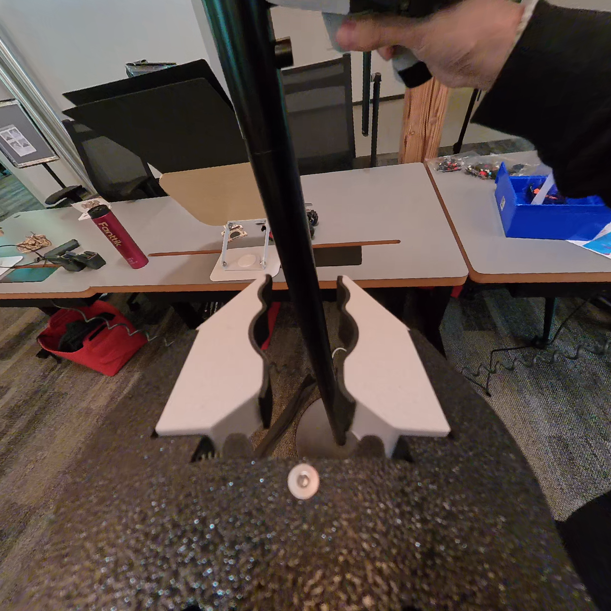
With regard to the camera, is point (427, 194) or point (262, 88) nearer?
point (262, 88)

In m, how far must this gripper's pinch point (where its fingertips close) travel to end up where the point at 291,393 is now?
1.224

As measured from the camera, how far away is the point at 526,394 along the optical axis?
1.116m

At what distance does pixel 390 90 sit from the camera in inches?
121.55

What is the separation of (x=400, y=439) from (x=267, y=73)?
277 mm

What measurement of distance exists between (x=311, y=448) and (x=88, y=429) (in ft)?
3.873

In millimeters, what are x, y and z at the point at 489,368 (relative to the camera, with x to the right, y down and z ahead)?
(875, 298, 1216)

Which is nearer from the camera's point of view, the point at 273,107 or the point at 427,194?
the point at 273,107

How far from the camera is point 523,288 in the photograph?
71.0cm

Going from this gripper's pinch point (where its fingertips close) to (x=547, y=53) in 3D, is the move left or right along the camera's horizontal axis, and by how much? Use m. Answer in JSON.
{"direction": "right", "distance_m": 0.170}

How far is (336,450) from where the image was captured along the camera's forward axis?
102.7 cm

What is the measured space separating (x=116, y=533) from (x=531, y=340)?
5.559 feet

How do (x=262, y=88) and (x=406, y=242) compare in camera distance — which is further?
(x=406, y=242)

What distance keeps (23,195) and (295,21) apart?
195.51 inches

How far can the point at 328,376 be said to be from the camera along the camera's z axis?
2.018 feet

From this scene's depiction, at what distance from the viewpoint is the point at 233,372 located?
0.078 meters

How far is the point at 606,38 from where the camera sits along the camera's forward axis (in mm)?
170

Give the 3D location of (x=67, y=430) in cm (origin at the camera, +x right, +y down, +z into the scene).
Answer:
(-124.2, 65.2, 133.8)

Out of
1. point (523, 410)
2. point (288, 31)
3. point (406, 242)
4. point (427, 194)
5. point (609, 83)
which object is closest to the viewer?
point (609, 83)

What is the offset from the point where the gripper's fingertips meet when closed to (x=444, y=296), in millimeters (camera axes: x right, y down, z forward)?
(619, -25, 993)

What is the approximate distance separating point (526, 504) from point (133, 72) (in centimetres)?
151.7

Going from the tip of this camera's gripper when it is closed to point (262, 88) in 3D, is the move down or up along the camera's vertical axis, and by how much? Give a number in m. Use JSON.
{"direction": "up", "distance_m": 0.170}

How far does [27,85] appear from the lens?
3.005 m

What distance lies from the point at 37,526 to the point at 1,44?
4.568 metres

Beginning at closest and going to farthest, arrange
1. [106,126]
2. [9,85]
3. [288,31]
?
[106,126]
[288,31]
[9,85]

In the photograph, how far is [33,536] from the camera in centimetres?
104.5

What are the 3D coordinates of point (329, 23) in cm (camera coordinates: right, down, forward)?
(1.8, -21.6, 19.7)
